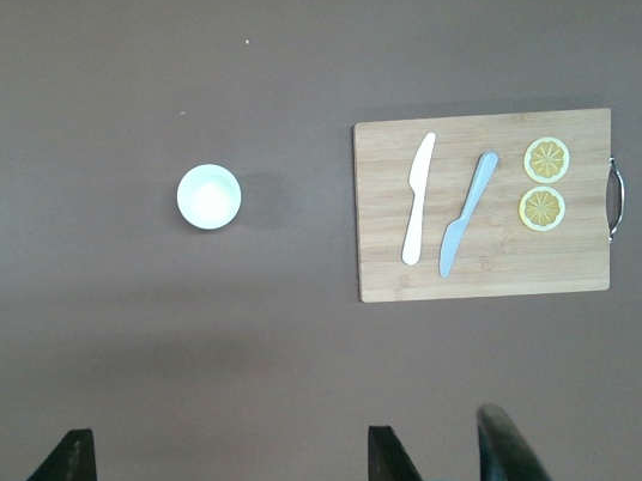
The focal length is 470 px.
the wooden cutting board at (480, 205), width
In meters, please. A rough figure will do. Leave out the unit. 0.33
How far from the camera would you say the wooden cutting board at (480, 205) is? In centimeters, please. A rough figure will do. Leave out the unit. 61
